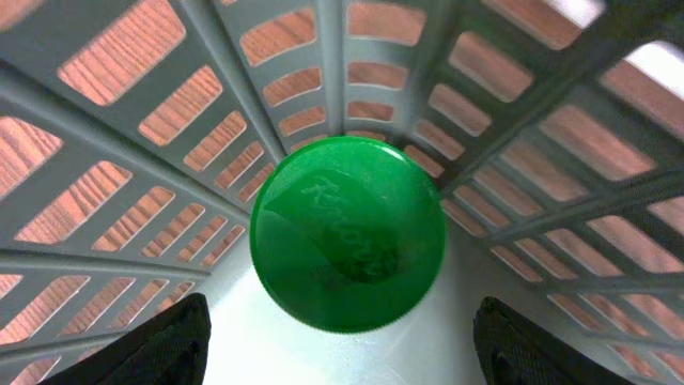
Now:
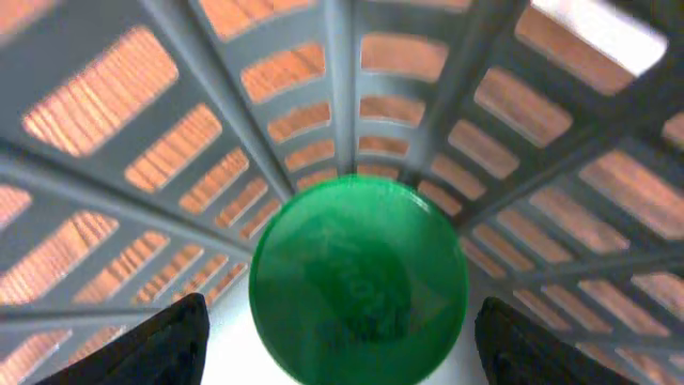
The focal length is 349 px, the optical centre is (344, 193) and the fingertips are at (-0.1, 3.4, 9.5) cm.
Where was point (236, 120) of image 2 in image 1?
[235, 82]
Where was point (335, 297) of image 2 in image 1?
[327, 244]
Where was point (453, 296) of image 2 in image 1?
[431, 240]
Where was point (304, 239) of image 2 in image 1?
[297, 193]
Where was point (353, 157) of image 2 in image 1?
[342, 122]
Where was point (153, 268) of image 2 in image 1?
[162, 222]
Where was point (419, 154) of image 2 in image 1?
[403, 118]
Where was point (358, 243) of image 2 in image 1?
[348, 196]
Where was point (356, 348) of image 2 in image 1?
[346, 287]
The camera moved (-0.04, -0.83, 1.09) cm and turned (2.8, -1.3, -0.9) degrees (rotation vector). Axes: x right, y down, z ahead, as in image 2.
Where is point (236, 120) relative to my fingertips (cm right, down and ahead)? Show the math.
Match in image 1: (235, 82)
Lens distortion: small
Without the rotation = (235, 82) rotated by (-2.8, 1.3, 0.9) degrees = (247, 100)
Disparity in y = 100 - 120 = -20 px
Pixels from centre = 100 - 193 = -93 px
Depth = (focal length × move down - pixels from centre × move ahead) / disparity = (349 × (-0.83) - (-93) × 1.09) / (-20) = (-289.67 - (-101.37)) / (-20) = -188.3 / (-20) = 9.4 cm
Right of the camera = (x - centre x) × depth / focal length = (236 - 344) × 9.4 / 349 = -2.9 cm
Down from the camera = (y - centre y) × depth / focal length = (120 - 193) × 9.4 / 349 = -2.0 cm
From the fingertips = (right, down, depth) - fingertips = (-2.9, -2.0, 9.4) - (-0.1, 3.4, 9.5) = (-2.8, -5.4, -0.1) cm
Would closing now pinch that exact spot? no
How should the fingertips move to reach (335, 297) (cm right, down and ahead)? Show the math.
Match in image 1: (327, 244)
Lens distortion: small
Without the rotation = (327, 244) rotated by (-2.8, 1.3, 0.9) degrees = (334, 261)
Disparity in y = 261 - 297 = -36 px
Pixels from centre = 261 - 193 = 68 px
Depth = (focal length × move down - pixels from centre × move ahead) / disparity = (349 × (-0.83) - 68 × 1.09) / (-36) = (-289.67 - 74.12) / (-36) = -363.79 / (-36) = 10.1 cm
Right of the camera = (x - centre x) × depth / focal length = (335 - 344) × 10.1 / 349 = -0.3 cm
Down from the camera = (y - centre y) × depth / focal length = (297 - 193) × 10.1 / 349 = 3.0 cm
From the fingertips = (right, down, depth) - fingertips = (-0.3, 3.0, 10.1) - (-0.1, 3.4, 9.5) = (-0.2, -0.4, 0.6) cm
Would closing now pinch that exact spot? maybe
